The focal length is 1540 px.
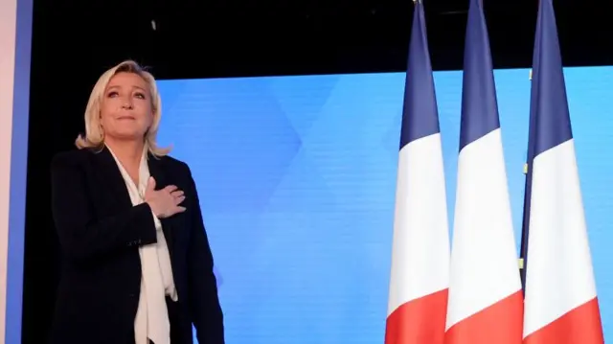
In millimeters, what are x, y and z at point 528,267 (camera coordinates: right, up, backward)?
(638, -276, -4437)

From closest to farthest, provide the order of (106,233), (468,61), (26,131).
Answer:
(106,233) → (468,61) → (26,131)

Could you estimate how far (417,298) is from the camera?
15.5 ft

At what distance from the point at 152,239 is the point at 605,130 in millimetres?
2682

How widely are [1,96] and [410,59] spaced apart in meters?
1.87

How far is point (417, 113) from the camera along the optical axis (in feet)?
16.1

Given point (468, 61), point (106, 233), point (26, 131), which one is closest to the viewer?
point (106, 233)

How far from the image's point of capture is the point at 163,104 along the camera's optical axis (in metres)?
6.85

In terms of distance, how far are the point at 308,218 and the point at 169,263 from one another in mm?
2282

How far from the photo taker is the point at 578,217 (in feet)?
14.4

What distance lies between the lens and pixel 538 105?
4637 millimetres

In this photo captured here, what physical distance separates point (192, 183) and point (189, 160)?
209 centimetres

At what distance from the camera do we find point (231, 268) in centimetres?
662

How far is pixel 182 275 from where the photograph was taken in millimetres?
4367

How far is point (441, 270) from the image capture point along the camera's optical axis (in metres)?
4.73

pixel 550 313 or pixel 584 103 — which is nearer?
pixel 550 313

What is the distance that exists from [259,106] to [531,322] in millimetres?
2655

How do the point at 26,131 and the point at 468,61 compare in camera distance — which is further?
the point at 26,131

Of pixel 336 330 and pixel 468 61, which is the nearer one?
pixel 468 61

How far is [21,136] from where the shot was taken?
20.2 ft

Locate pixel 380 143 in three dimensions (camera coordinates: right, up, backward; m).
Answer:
(0.32, 0.12, -6.59)

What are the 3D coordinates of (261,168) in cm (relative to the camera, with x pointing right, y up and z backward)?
(-20, 2, -673)

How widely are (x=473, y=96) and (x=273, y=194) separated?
2.07 m
